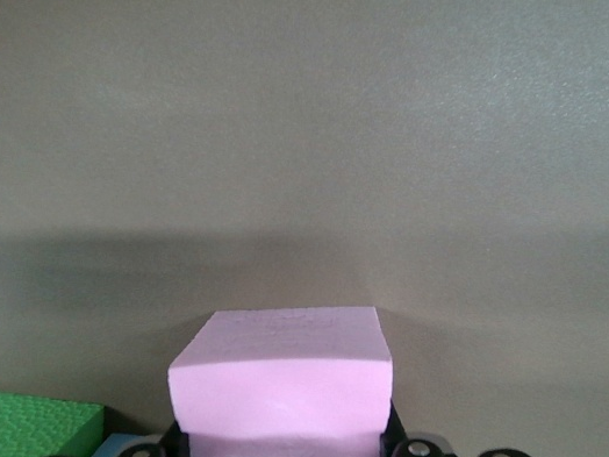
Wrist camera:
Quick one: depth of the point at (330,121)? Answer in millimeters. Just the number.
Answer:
168
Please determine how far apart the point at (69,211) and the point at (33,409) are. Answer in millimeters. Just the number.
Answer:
82
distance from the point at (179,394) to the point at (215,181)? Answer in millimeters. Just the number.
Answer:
82
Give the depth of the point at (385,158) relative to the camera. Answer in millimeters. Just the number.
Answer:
168
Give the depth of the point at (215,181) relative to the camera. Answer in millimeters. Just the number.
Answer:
175
